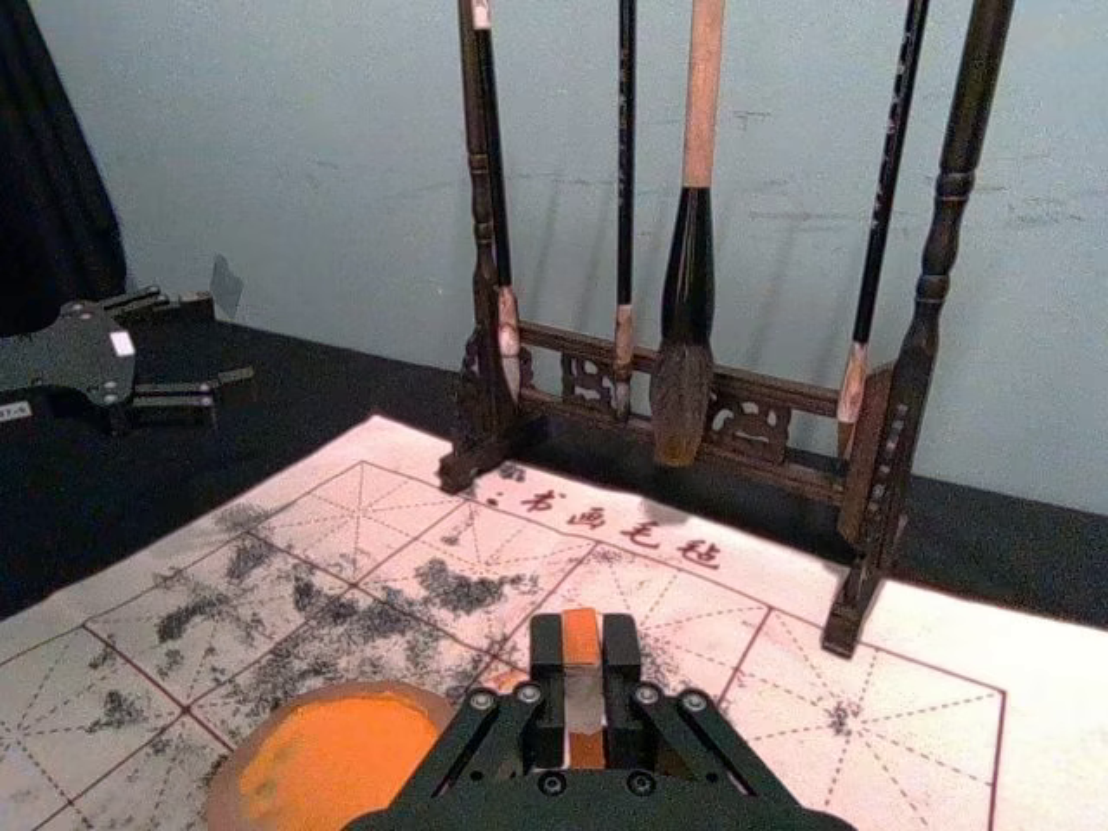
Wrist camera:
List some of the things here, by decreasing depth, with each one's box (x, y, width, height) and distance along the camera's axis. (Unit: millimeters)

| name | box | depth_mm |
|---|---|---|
| black curtain | [0, 0, 126, 336] | 808 |
| dark wooden brush rack | [440, 0, 575, 656] | 356 |
| calligraphy brush | [651, 0, 74, 466] | 333 |
| white calligraphy felt mat | [0, 417, 1108, 414] | 316 |
| calligraphy brush | [836, 0, 92, 457] | 299 |
| orange paint dish | [206, 682, 246, 149] | 265 |

